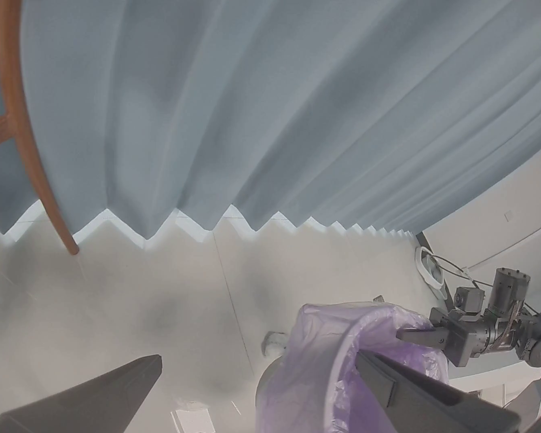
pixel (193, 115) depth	32 cm
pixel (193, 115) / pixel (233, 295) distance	48 cm
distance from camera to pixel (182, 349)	42 cm
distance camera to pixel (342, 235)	111 cm
